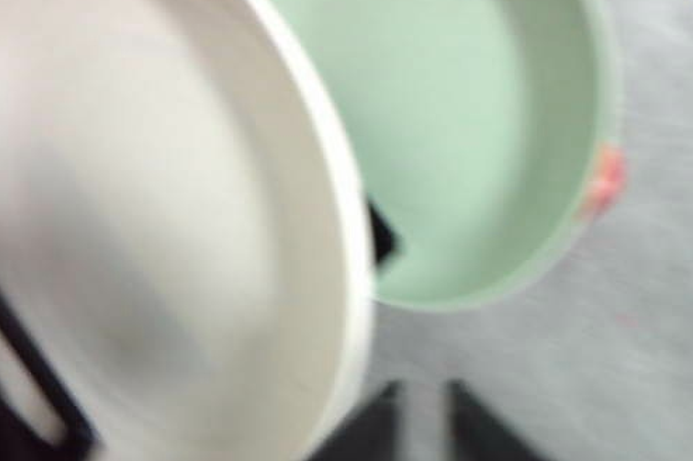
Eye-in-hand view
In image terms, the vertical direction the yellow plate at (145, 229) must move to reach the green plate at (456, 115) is up.
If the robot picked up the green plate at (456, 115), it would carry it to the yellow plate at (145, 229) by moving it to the left in the frame.
